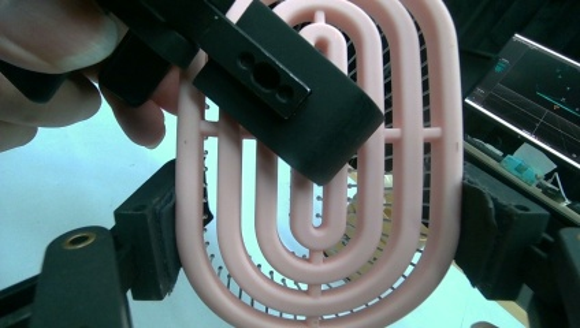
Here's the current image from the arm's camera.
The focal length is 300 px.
Query: What's the camera depth reading for the screen @ <531, 114>? Reply in plain English.
Result: Its depth is about 52.1 inches.
Query: Okay, the point at <538, 153> versus the brush @ <417, 137>: which one's closer to the camera? Reply in plain English.
Result: That's the brush @ <417, 137>.
Query: What depth would a depth sensor at the camera report for the point at <397, 75>? Reply in plain English.
Result: The camera is 3.0 inches from the point at <397, 75>.
Query: Looking at this photo, what's the depth of the point at <260, 138>? Reply in plain English.
Result: Somewhere near 2.7 inches.
Query: Kindly provide the distance between the brush @ <417, 137> and the screen @ <531, 114>. Reply in plain English.
Result: It's about 65.0 inches.
Query: Is the point at <70, 100> or the point at <478, 294> the nearer one? Reply in plain English.
Result: The point at <70, 100> is closer.
Query: What's the 3D distance the point at <151, 250> to the point at <70, 100>? Reply in plain English.
Result: I'd say 3.2 inches.
Query: Report the depth value at the point at <151, 250>. Reply in plain English.
Result: Approximately 2.4 inches.
